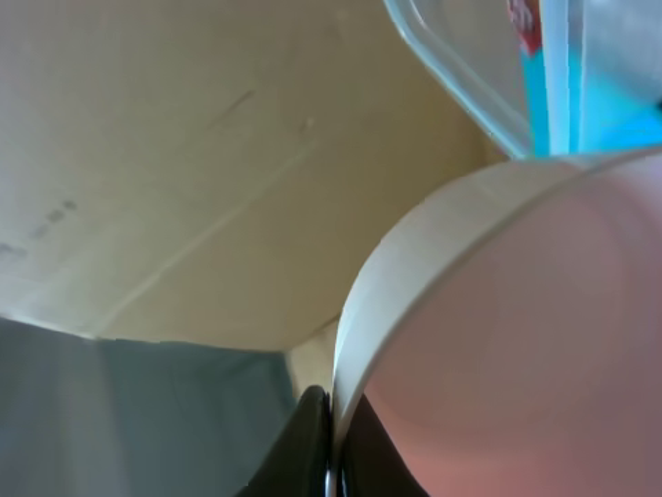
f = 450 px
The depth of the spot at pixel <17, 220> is 50.3 cm.
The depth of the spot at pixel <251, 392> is 239.7 cm.
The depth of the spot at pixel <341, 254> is 83.1 cm.
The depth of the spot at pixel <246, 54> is 49.7 cm.
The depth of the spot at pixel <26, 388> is 163.7 cm.
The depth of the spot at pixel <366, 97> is 60.5 cm.
